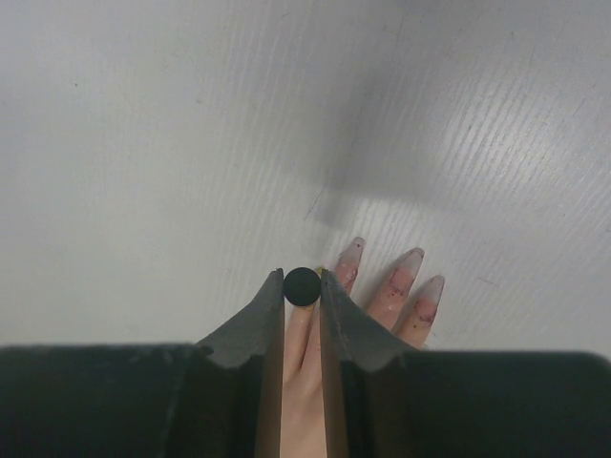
Identify the one closer to the camera: the black round cap seen at (302, 286) or the point at (360, 301).
Answer: black round cap seen at (302, 286)
Identify the one closer to the camera: the point at (392, 13) or the point at (38, 252).
Answer: point at (392, 13)
Identify the one closer to the camera: the point at (485, 195) or the point at (458, 308).
Answer: point at (485, 195)
How far into the scene is the point at (549, 259), counting from the camera? I need it in cm. Number only.
Answer: 17.3
Tell me if the point at (65, 45) is beyond 42cm from the camera. (Y/N)
Answer: N
Please give distance of the point at (392, 13) from the black round cap seen at (302, 286). I need it in cm. Number only.
Answer: 11.5
